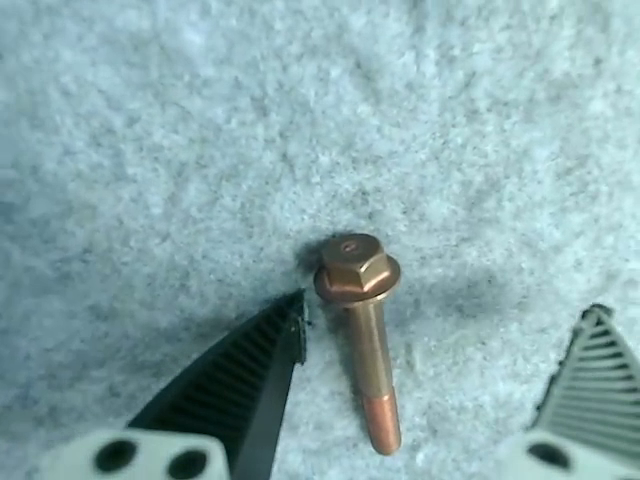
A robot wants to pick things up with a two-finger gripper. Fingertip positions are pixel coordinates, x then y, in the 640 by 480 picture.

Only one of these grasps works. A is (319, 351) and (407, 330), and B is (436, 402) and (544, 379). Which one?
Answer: A

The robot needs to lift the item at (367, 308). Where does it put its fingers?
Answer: [[294, 353], [428, 327]]

